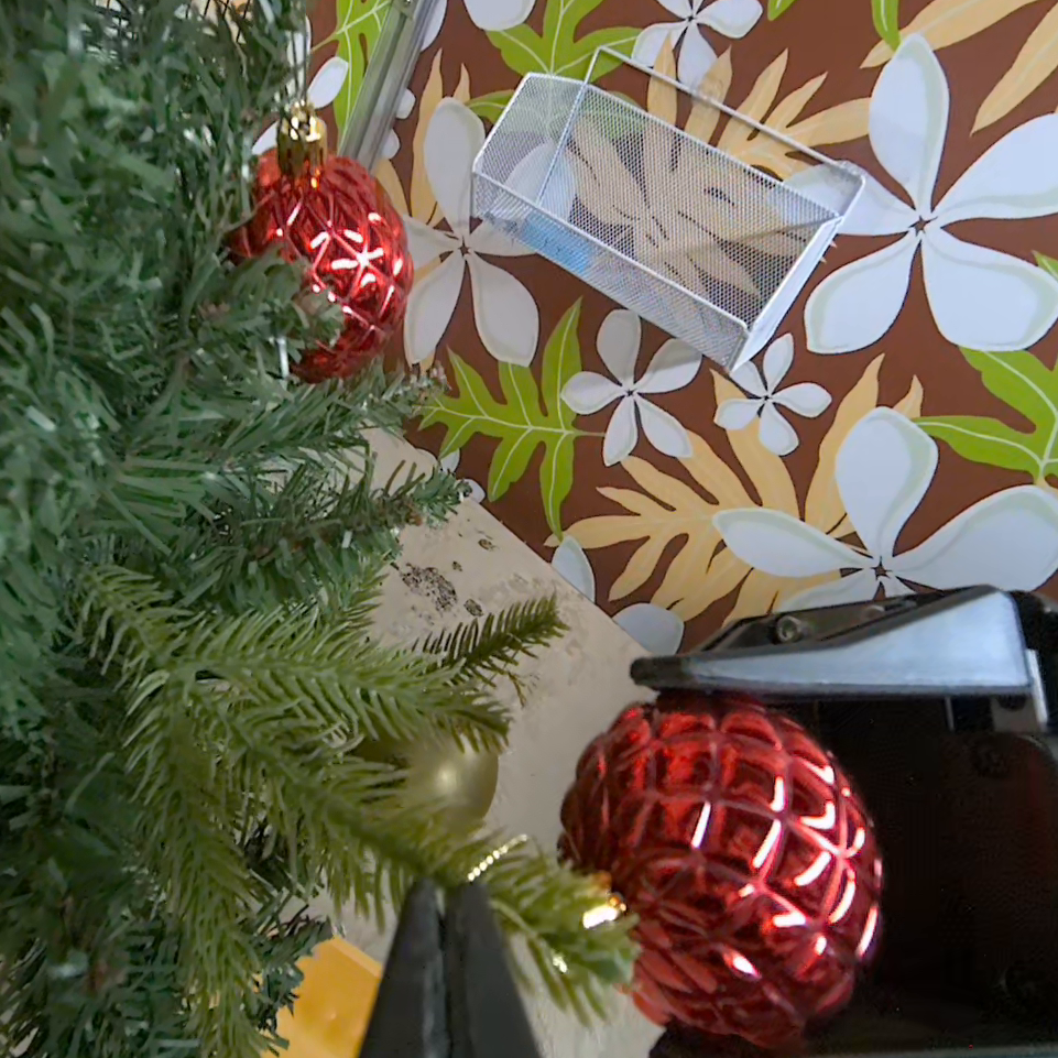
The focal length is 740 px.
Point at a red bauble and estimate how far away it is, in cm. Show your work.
Pixel: (715, 811)
Edge pixels: (634, 913), (858, 800)
Span in pixels = sqrt((858 - 634)**2 + (913 - 800)**2) = 251 px
Real span ~ 4.1 cm
Depth = focal length * real span / span in pixels = 740 * 4.1 / 251 = 12.1 cm
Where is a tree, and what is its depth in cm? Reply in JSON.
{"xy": [24, 390], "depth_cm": 11.8}
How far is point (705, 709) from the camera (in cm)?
13.1
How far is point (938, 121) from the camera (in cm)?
55.6
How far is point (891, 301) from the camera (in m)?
0.60
